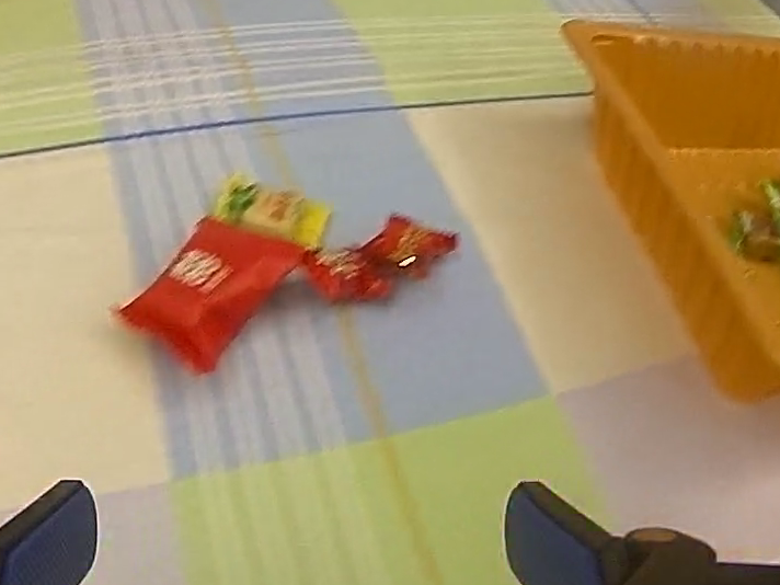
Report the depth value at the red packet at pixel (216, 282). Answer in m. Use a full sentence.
The depth of the red packet at pixel (216, 282) is 0.293 m.
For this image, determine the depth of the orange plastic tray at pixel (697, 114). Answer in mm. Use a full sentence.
Looking through the camera, the orange plastic tray at pixel (697, 114) is about 406 mm away.
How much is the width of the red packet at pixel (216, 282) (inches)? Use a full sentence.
The true width of the red packet at pixel (216, 282) is 1.4 in.
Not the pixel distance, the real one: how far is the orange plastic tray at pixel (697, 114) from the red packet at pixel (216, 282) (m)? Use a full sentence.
A straight line from the orange plastic tray at pixel (697, 114) to the red packet at pixel (216, 282) would be 0.288 m long.
